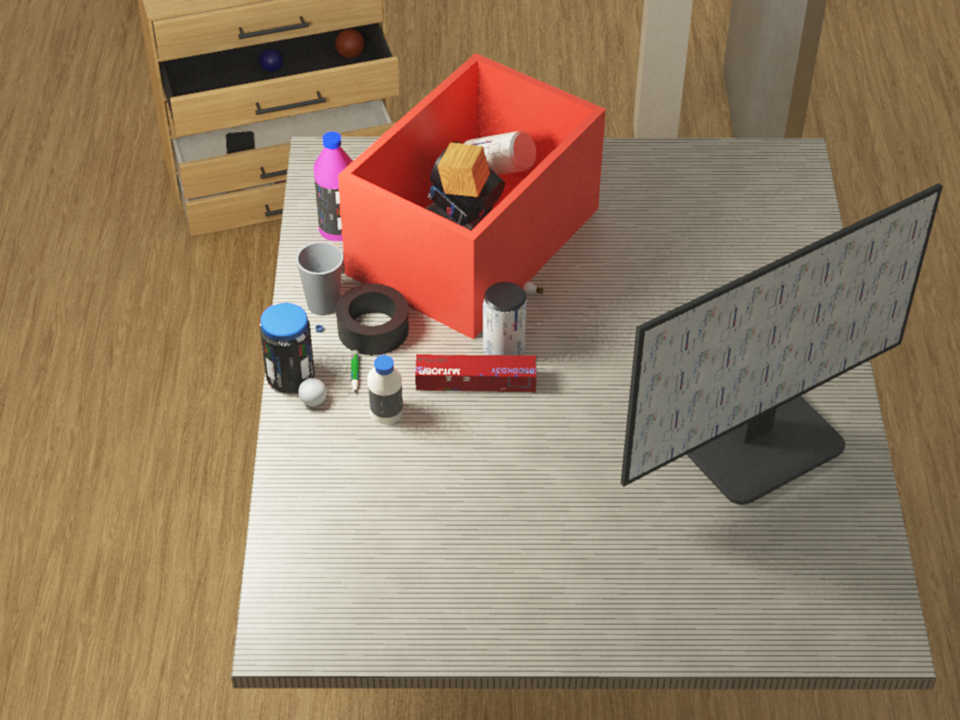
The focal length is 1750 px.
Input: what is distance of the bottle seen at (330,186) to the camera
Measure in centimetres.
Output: 289
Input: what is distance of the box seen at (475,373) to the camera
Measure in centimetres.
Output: 272
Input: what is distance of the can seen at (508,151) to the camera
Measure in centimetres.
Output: 289
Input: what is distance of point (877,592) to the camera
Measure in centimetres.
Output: 249
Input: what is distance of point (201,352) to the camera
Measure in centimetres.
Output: 389
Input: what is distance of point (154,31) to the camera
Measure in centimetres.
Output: 385
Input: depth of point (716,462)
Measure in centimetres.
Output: 264
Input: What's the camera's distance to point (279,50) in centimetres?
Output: 405
